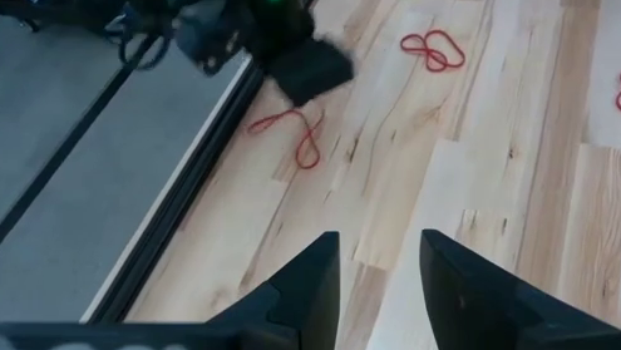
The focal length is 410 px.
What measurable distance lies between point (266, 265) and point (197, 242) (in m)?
0.081

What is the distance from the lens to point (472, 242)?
349mm

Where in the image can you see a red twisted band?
(307, 136)

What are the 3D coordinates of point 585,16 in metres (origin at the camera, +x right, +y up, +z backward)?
(0.319, 0.184, -0.443)

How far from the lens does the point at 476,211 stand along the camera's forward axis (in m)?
0.363

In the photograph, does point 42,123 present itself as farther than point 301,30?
Yes

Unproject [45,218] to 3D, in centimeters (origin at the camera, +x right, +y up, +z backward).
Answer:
(-103.0, -17.3, -167.3)

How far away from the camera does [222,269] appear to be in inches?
15.78

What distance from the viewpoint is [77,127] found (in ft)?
6.271

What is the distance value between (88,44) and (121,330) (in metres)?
2.566

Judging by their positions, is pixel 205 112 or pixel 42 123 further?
pixel 42 123

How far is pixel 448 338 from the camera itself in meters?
0.083

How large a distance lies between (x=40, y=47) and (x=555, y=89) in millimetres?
2652

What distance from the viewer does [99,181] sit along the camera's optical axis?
170.4cm

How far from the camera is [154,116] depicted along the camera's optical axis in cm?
181.4

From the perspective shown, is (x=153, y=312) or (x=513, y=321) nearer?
(x=513, y=321)

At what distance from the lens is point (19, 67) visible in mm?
2285

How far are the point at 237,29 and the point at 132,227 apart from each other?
4.497ft
